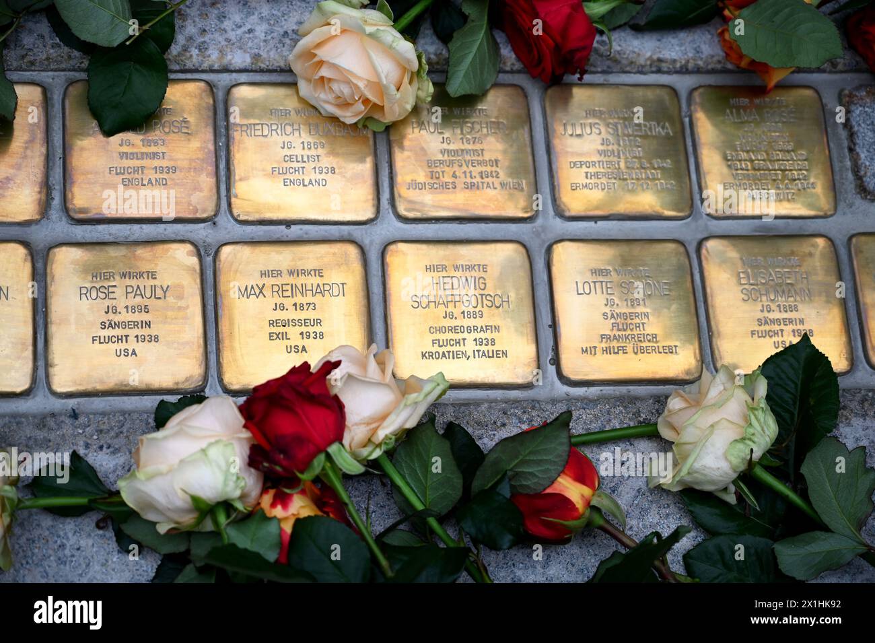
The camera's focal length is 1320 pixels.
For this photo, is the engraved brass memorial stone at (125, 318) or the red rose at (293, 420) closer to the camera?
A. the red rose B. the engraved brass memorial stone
A
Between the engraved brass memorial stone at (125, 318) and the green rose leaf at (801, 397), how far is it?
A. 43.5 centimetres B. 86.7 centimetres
A
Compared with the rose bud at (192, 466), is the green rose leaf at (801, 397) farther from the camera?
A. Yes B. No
A
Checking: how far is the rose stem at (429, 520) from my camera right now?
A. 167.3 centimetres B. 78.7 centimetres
B
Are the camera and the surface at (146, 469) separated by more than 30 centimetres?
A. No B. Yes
B
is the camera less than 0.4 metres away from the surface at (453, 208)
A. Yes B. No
B
